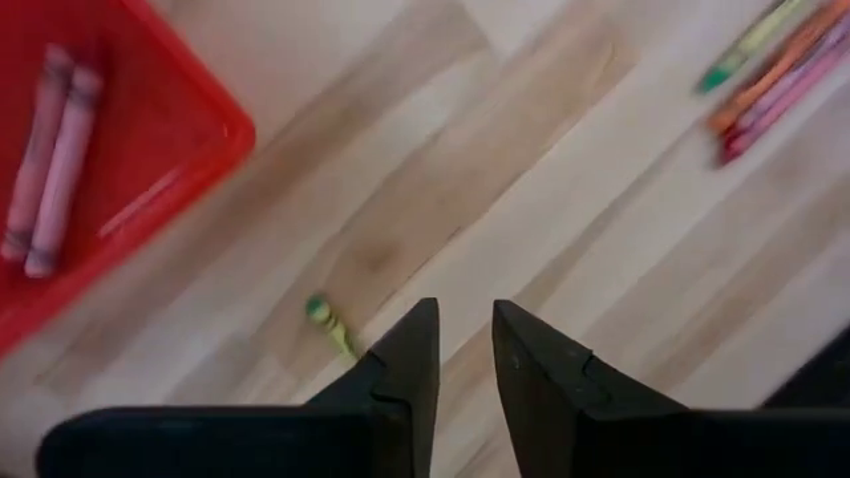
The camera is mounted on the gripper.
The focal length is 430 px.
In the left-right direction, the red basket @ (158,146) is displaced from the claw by 11.3cm left.
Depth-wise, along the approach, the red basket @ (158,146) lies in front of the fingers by 6.8cm.
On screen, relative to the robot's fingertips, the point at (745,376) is lower.
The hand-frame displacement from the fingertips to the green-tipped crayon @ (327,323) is 5.7cm left, 4.7cm down and 7.7cm forward.
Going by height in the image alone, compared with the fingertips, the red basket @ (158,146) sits higher.
